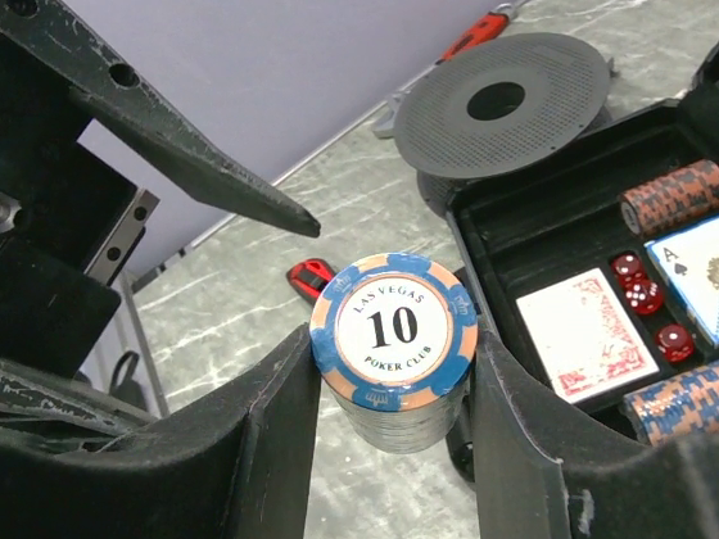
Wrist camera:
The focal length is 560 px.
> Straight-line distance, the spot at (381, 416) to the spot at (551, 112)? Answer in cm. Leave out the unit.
39.7
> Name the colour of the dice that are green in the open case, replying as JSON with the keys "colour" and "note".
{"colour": "red", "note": "The dice in the case are red, not green."}
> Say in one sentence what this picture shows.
A black gripper holds a stack of poker chips above a grey marbled surface, next to an open black case with cards, dice and more chips.
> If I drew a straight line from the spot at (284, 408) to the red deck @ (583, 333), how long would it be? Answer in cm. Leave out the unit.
30.8
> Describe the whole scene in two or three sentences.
Black gripper fingers hold a stack of poker chips whose top chip is blue and orange around a white centre. To the right, an open black case holds playing cards, red dice and rows of chips. Behind them on the grey marbled surface are a dark grey spool-like object with a perforated round top, a wrench with a red and black handle, and a small red and black object.
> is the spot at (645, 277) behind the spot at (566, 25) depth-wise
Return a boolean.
False
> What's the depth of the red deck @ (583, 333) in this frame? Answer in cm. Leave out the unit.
36.5
